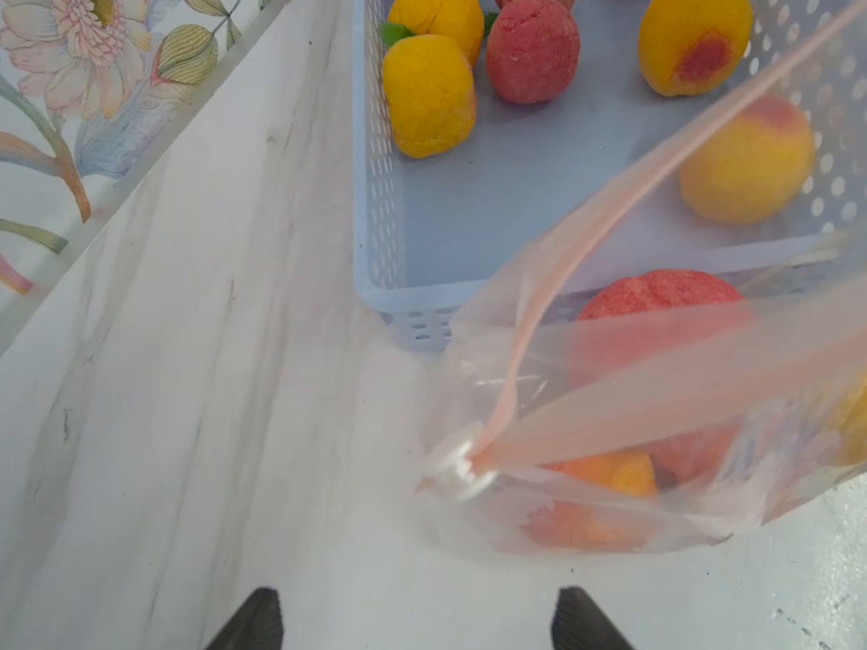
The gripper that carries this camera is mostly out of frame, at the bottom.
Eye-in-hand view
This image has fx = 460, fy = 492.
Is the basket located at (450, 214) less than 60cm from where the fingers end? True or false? true
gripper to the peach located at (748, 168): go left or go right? right
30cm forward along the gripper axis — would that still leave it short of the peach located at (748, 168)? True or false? false
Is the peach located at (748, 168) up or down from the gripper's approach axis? up
